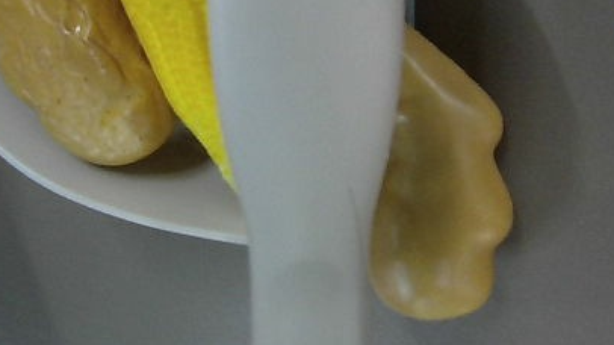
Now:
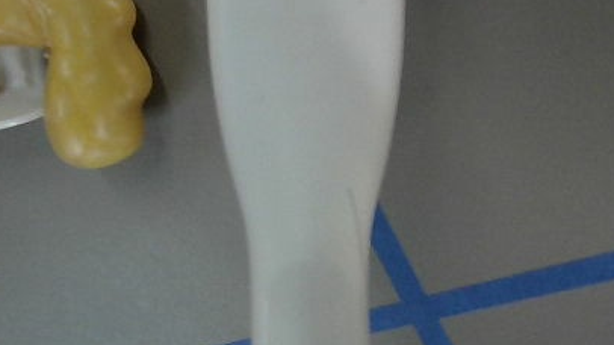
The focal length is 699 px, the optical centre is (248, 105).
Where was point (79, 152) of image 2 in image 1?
[407, 296]
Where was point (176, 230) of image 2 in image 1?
out of view
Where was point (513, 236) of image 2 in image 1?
out of view
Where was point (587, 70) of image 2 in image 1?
out of view
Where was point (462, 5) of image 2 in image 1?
out of view
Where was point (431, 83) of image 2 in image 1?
out of view
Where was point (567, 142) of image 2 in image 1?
out of view
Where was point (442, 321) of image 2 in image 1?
out of view
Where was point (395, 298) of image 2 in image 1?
out of view
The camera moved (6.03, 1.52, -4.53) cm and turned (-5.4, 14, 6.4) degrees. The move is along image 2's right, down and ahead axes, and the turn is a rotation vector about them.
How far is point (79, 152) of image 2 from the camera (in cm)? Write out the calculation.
In image 1: (407, 296)
Lens distortion: small
With the camera's turn undone = (407, 296) rotated by (5.4, -14, -6.4) degrees = (248, 214)
Parallax in x = 248 − 79 = 169 px
Pixels from centre = 248 − 248 = 0 px
Depth = (focal length × move right − pixels from centre × move ahead) / parallax = (699 × 6.03 − 0 × (-4.53)) / 169 = (4214.97 − 0) / 169 = 4214.97 / 169 = 24.9 cm
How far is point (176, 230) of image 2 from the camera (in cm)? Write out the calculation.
In image 1: out of view, so can't triangulate
Estimated depth ≈ 28.6 cm
